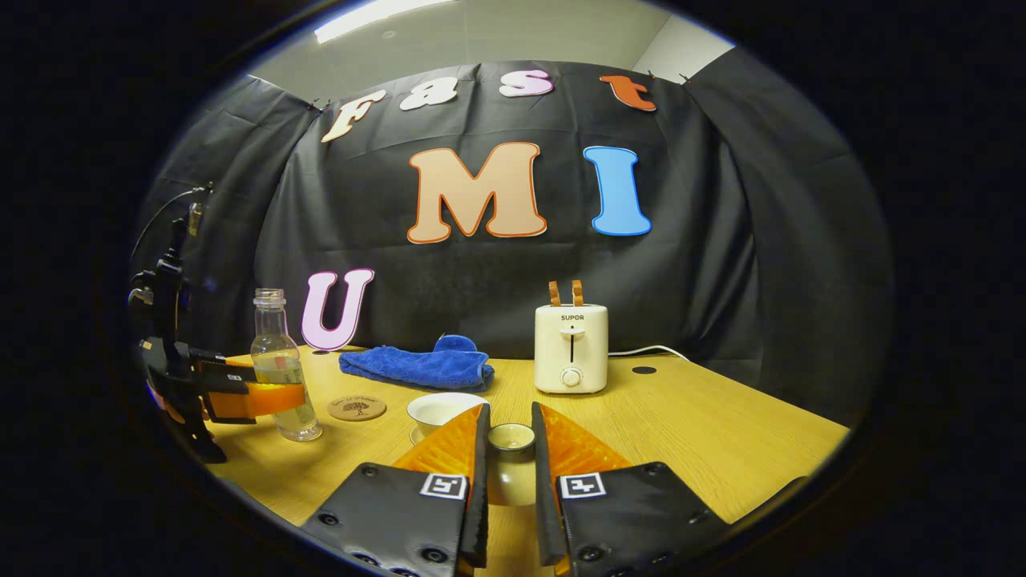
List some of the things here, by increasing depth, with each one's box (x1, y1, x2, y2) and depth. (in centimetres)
white bowl: [407, 392, 490, 436], 24.9 cm
round wooden coaster: [328, 396, 386, 422], 30.6 cm
white toaster: [534, 305, 608, 393], 41.5 cm
blue towel: [339, 335, 494, 392], 48.1 cm
decorative letter: [584, 147, 652, 236], 63.5 cm
decorative letter: [407, 142, 547, 244], 66.3 cm
decorative letter: [301, 268, 374, 350], 67.9 cm

